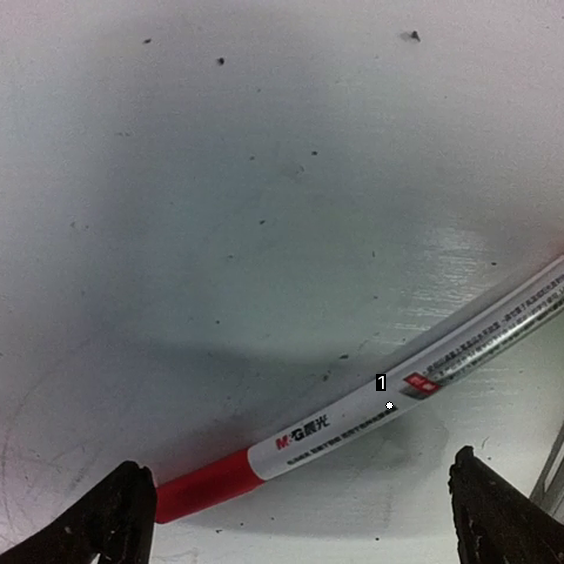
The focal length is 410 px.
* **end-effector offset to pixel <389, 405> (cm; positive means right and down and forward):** (+2, -2, +1)
